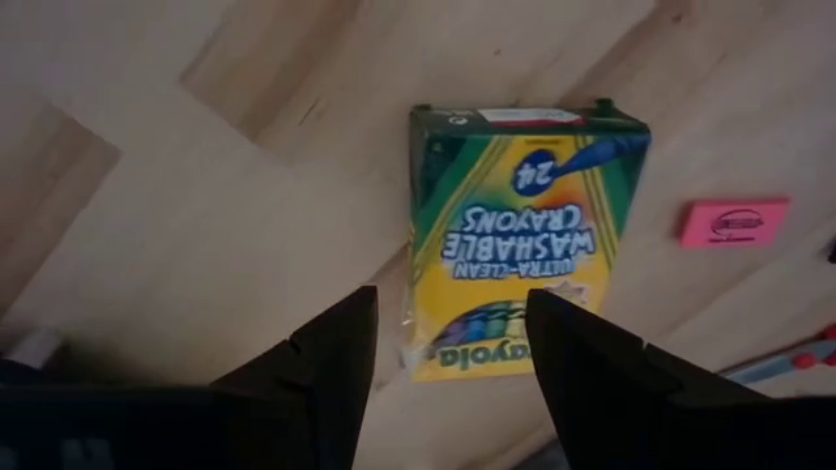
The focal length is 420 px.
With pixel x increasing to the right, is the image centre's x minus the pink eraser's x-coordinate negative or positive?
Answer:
negative
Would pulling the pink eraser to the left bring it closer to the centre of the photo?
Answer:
yes
